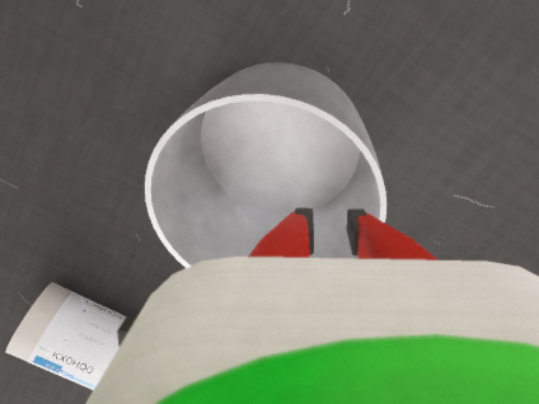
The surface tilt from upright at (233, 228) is 6°.
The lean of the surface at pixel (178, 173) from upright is 5°.
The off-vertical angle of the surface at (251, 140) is 90°.
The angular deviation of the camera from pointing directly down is 34°.
